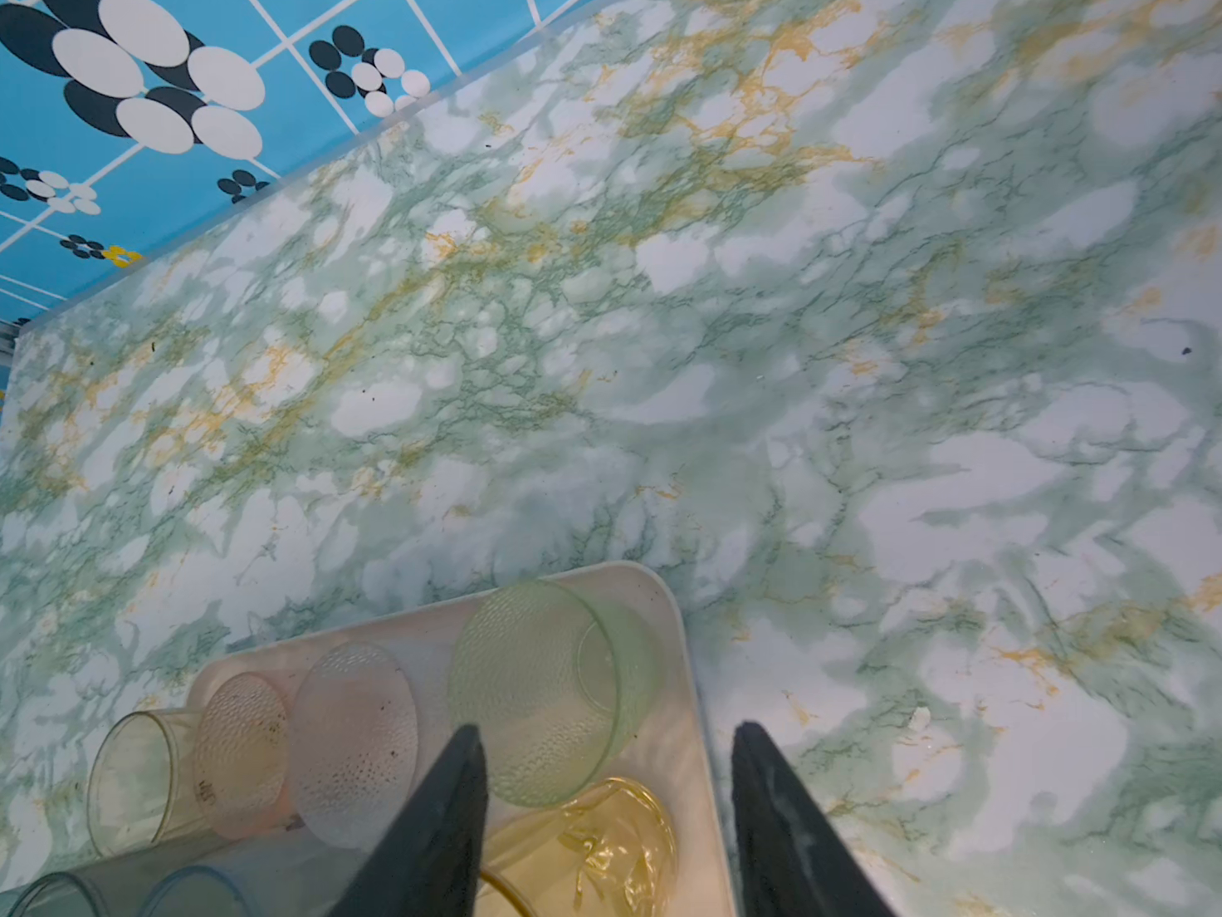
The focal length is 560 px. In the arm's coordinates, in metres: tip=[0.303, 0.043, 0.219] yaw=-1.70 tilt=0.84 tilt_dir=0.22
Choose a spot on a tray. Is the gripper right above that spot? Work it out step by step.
Tray: pixel (663, 758)
Going straight down, the gripper lands at: (752, 666)
Gap right in the image ≈ -0.047 m
Gap up in the image ≈ -0.041 m
Image right, in the arm's axes = (cos(yaw), sin(yaw)) = (cos(-1.70), sin(-1.70)) = (-0.129, -0.992)
Image up, in the arm's axes = (-sin(yaw), cos(yaw)) = (0.992, -0.129)
Move = gap right × image right + gap up × image up = -0.047 × (-0.129, -0.992) + (-0.041) × (0.992, -0.129) = (-0.035, 0.052) m
Goal = tip + move = (0.303, 0.043) + (-0.035, 0.052) = (0.268, 0.095) m
Length of the move = √((-0.035)² + 0.052²) = 0.063 m
Lined up (within 0.02 m)? 0.063 ≥ 0.02, so no
